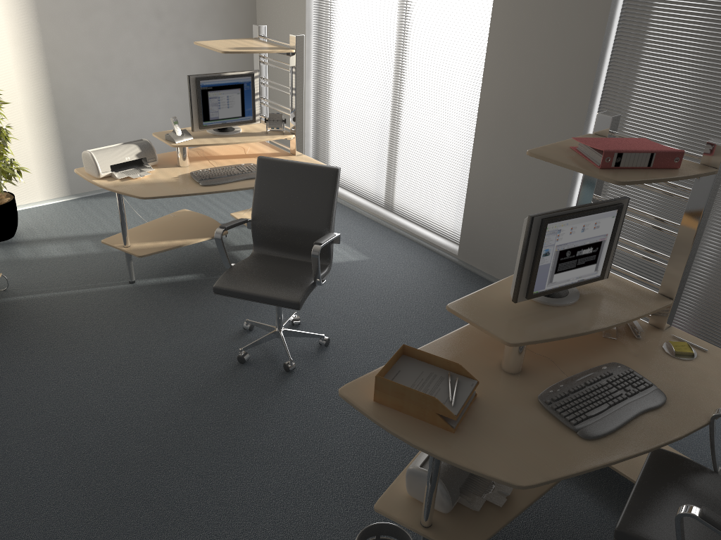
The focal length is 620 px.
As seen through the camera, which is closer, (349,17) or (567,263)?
(567,263)

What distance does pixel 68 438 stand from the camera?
9.80ft

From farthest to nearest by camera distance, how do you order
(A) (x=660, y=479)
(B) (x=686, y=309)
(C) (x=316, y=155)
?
(C) (x=316, y=155) > (B) (x=686, y=309) > (A) (x=660, y=479)

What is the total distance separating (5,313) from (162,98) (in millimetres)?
2601

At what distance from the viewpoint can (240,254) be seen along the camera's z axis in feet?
15.5

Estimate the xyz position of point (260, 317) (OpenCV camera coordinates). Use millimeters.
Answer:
(-636, 303, 3985)

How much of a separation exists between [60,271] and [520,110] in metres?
3.31

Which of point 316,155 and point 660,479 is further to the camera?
point 316,155

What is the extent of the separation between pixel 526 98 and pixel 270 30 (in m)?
2.93

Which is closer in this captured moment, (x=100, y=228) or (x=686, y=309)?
(x=686, y=309)

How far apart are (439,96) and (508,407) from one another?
2921 millimetres

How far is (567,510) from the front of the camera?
2754 millimetres

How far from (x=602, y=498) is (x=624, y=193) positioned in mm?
1776

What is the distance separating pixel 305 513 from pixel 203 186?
2156 mm

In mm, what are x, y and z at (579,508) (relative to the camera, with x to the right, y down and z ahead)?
(969, 1059, 2767)

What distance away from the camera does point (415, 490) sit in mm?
2386

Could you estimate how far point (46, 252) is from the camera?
4.61 metres

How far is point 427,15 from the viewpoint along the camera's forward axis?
446cm

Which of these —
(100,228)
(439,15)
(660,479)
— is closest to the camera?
(660,479)

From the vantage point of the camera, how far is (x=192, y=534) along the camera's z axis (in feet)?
8.38

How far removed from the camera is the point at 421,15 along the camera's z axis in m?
4.48

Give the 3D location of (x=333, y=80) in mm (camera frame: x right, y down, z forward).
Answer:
(-236, -1652, 5438)

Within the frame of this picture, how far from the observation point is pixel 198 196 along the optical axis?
18.7 feet
